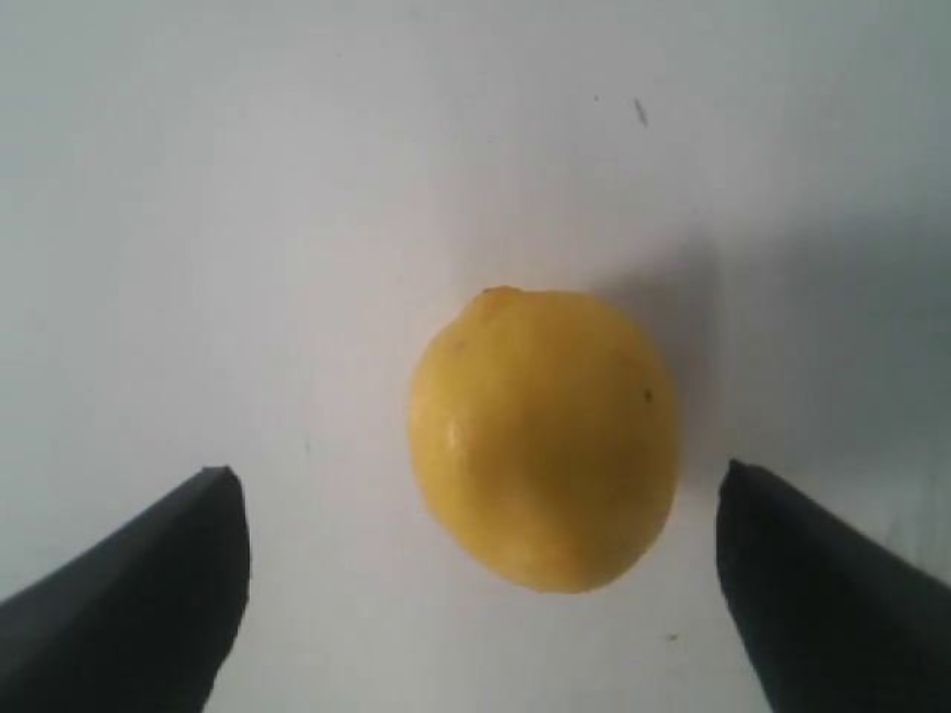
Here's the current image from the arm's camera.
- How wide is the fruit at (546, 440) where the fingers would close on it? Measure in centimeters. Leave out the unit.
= 5.5
